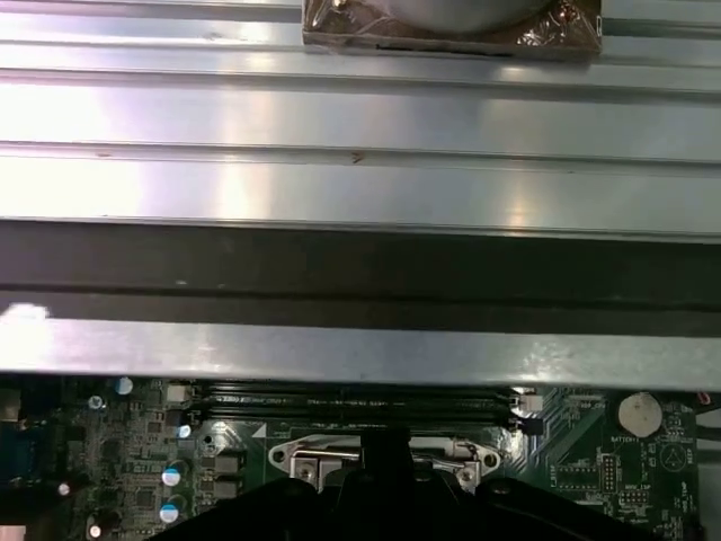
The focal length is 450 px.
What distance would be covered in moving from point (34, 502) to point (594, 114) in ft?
1.054

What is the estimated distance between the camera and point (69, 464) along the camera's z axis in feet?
0.637

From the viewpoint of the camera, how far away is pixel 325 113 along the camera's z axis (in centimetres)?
23.7

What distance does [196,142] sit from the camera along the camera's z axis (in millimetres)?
234

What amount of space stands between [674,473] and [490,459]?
8.4 cm

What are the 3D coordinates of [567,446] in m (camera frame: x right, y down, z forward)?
(0.095, 0.077, 0.200)

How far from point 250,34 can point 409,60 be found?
87 mm

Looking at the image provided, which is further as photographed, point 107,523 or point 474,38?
point 474,38

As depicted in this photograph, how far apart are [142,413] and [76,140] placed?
0.482 feet

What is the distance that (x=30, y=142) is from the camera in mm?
233

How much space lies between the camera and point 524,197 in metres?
0.241

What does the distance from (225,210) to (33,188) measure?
102mm

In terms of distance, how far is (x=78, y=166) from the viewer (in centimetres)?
23.5

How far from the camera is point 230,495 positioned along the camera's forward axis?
18.8cm

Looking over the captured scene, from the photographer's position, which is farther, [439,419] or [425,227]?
[425,227]

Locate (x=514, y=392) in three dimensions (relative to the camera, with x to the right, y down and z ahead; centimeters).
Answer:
(6.7, 5.0, 19.1)

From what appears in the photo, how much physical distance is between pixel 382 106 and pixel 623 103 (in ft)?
0.433

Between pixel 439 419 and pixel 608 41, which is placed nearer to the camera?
pixel 439 419

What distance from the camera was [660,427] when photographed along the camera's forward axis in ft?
0.662

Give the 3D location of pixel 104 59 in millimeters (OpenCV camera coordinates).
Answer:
(-135, -115, 235)

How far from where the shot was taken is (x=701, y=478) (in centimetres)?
21.3
